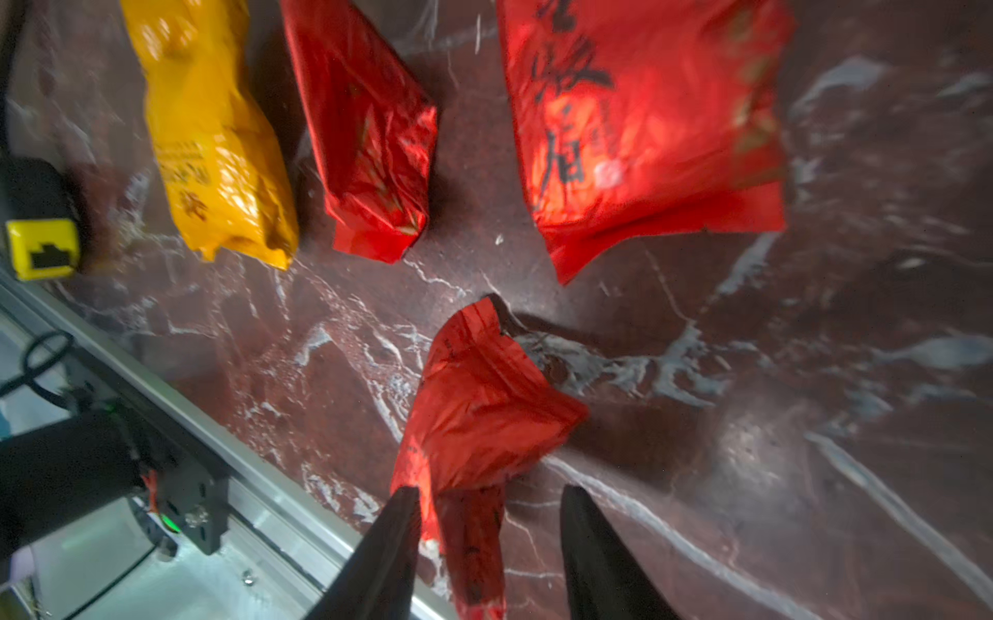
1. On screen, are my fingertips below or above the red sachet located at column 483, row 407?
Below
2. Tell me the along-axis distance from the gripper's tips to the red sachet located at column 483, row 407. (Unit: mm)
9
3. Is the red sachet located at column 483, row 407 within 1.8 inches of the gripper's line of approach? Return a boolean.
True
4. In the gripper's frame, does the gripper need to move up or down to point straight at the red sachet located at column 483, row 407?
up
